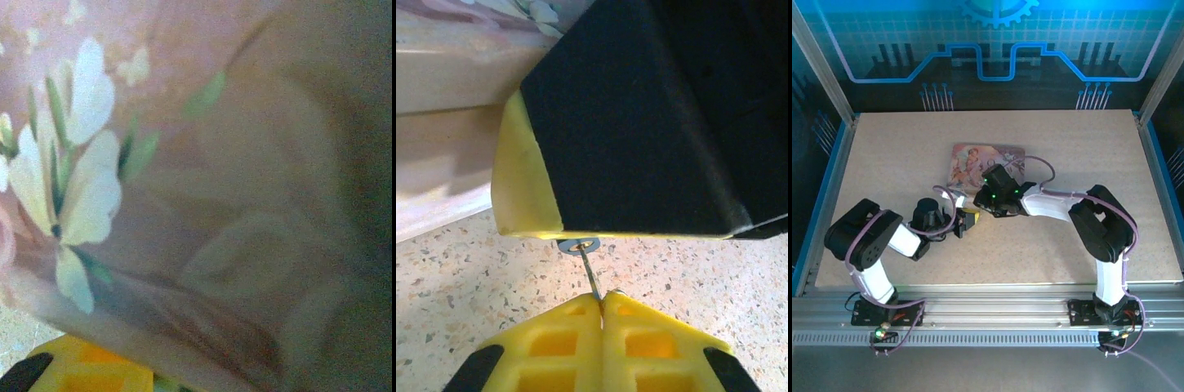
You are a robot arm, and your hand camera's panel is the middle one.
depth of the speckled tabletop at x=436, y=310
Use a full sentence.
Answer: From the viewpoint of this photo, the speckled tabletop at x=436, y=310 is 11.5 cm away.
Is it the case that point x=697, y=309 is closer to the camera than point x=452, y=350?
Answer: no
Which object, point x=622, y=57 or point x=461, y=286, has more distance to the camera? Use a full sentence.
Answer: Between point x=622, y=57 and point x=461, y=286, the more distant from the lens is point x=461, y=286.
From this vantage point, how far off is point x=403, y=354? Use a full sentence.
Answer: Along the camera's viewing axis, point x=403, y=354 is 10.4 cm out.
